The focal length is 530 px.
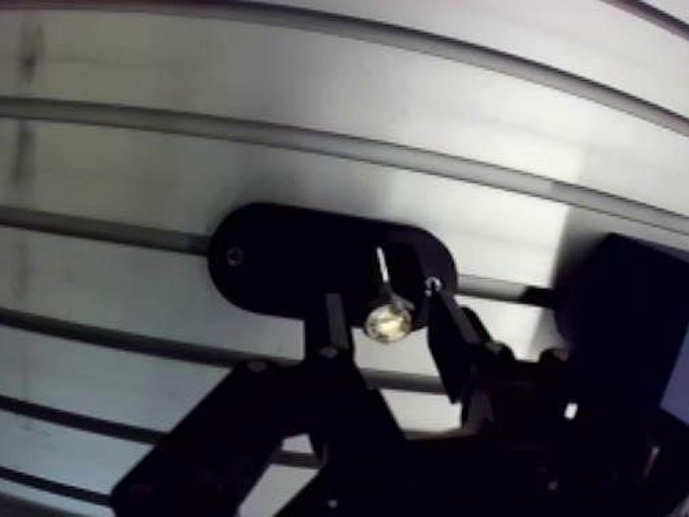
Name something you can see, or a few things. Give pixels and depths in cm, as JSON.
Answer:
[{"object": "slotted tabletop", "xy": [129, 136], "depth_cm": 20.2}, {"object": "black oval holder", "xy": [279, 255], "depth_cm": 21.0}]

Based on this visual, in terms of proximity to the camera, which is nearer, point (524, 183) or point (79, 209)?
point (79, 209)

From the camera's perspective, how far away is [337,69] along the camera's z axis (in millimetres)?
205

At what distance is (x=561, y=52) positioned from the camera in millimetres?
211

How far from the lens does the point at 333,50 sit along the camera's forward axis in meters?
0.203

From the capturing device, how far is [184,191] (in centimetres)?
21.1

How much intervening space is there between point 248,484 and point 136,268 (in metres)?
0.130

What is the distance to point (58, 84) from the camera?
7.58 inches

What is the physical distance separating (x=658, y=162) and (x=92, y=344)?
288 millimetres

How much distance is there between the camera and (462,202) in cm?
22.4

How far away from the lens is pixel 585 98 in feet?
0.715

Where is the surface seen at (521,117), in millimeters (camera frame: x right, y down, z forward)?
(78, -61, 217)

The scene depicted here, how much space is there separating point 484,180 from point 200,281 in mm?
132

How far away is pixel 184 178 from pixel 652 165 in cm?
22.1

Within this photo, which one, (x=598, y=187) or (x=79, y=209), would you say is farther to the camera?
(x=598, y=187)

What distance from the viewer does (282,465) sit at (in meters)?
0.247

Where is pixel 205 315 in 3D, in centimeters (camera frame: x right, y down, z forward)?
(-6.0, 2.5, 22.4)
